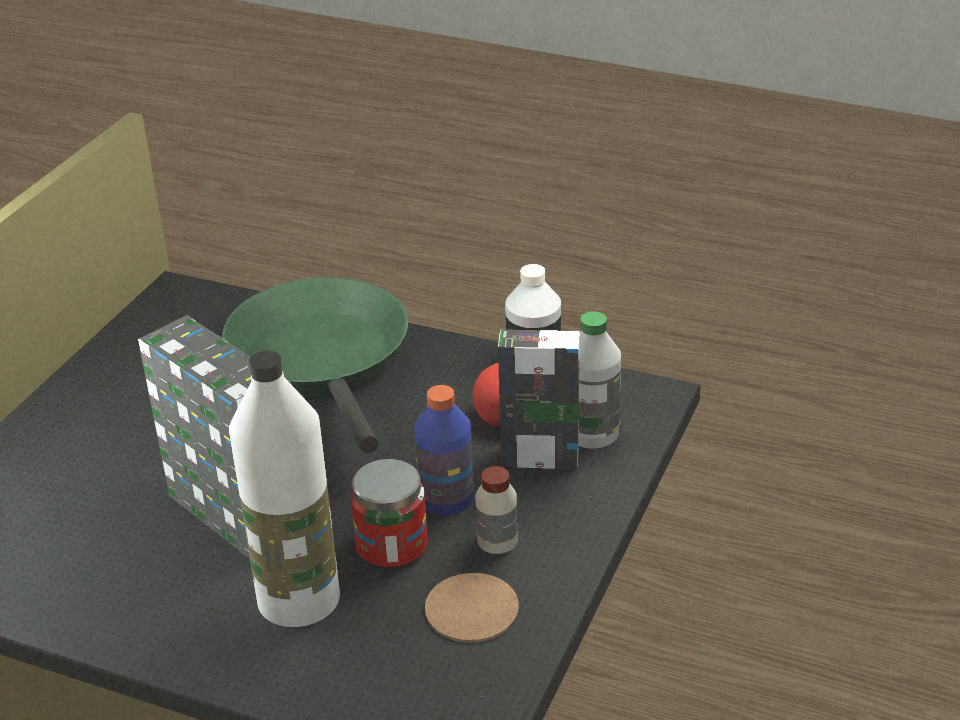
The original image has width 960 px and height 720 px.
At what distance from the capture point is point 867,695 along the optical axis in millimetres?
2679

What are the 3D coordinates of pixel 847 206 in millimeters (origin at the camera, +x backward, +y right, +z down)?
(-4092, 1002, -419)

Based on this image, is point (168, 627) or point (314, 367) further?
point (314, 367)

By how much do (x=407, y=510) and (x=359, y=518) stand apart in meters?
0.054

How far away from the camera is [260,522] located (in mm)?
1486

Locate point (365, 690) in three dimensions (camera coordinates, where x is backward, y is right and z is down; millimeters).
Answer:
(-1490, -114, 328)

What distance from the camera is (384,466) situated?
5.326 feet

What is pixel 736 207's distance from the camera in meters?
4.106

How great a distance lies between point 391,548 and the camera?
161.0cm

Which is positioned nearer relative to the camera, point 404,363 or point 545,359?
point 545,359

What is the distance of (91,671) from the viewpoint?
5.027ft

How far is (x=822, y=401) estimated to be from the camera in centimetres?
338.5

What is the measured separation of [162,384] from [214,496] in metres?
0.136

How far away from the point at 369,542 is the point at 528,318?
37.6 cm

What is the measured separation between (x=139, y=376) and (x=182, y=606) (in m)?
0.438

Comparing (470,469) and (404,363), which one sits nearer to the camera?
(470,469)

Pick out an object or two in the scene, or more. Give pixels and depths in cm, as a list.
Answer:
- jar (389, 513): 158.6 cm

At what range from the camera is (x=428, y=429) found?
1.643m
